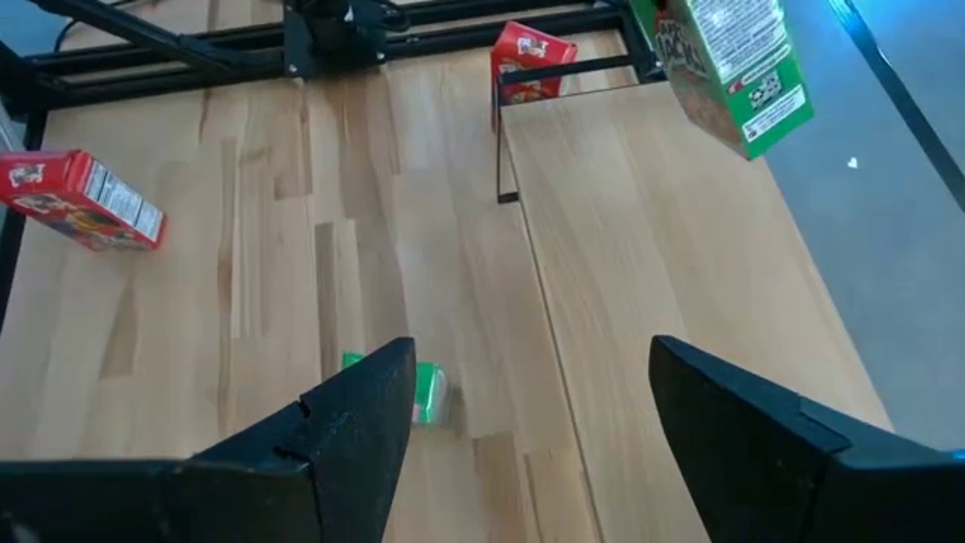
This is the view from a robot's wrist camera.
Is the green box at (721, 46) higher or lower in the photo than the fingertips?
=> higher
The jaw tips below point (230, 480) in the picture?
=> no
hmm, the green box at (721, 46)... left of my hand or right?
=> right
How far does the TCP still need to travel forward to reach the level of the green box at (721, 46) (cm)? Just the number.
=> 18.2
